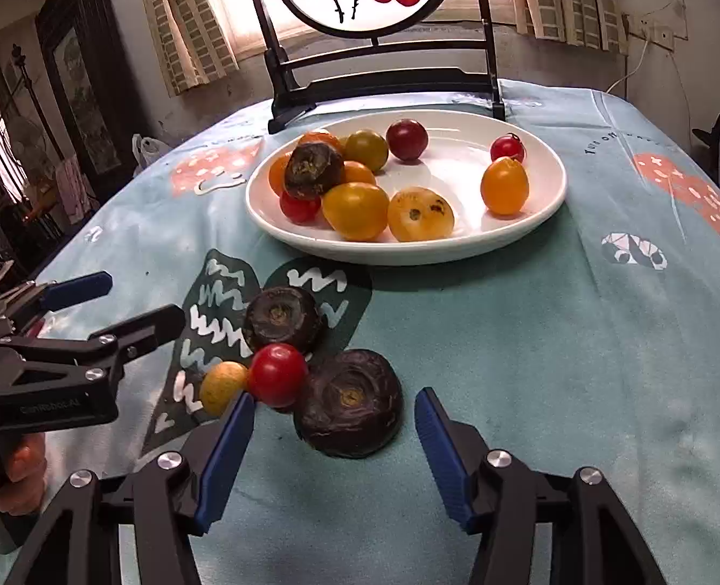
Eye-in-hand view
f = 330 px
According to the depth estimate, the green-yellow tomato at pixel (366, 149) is 10.3 inches from the camera.
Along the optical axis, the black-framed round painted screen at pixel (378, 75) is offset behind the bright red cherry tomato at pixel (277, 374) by 11.9 inches.
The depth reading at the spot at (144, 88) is 44.9 inches.
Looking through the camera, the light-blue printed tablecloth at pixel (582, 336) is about 5.6 inches away.
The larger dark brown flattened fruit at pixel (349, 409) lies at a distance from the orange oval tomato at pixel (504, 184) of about 6.6 inches.
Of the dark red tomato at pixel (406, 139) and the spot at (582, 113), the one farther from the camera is the spot at (582, 113).
